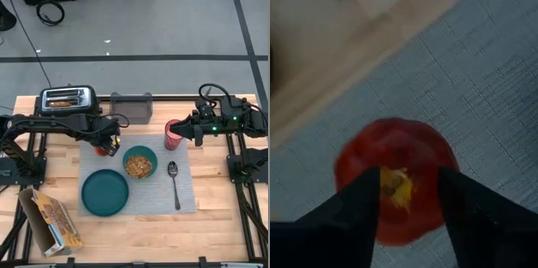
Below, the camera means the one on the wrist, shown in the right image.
Laterally, the small red fruit near (396, 145) lies away from the gripper tips by 0.3 inches to the left.
To point right at the stem hollow near (398, 188), I need to shift 0.3 inches to the left and 0.3 inches down.
Along the tool axis, the small red fruit near (396, 145) sits beyond the tool tip by 0.6 inches.
